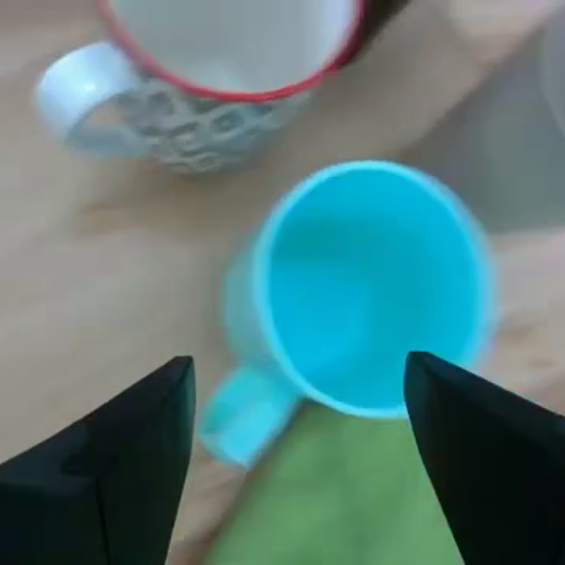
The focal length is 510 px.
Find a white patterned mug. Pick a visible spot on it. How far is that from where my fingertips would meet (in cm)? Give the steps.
Where the fingertips would meet: at (298, 376), depth ≈ 11.0 cm
White patterned mug: at (206, 69), depth ≈ 15.0 cm
Forward = object depth − fingertip depth = 15.0 − 11.0 = 4.0 cm
Right of the fingertips ≈ -2.3 cm
Down from the fingertips ≈ -8.3 cm
Distance = √(forward² + right² + down²) = √(4.0² + (-2.3)² + (-8.3)²) = 9.5 cm
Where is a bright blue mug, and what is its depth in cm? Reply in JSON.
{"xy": [360, 281], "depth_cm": 25.1}
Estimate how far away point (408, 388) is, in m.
0.105
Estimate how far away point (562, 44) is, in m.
0.157
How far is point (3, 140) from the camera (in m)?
0.232
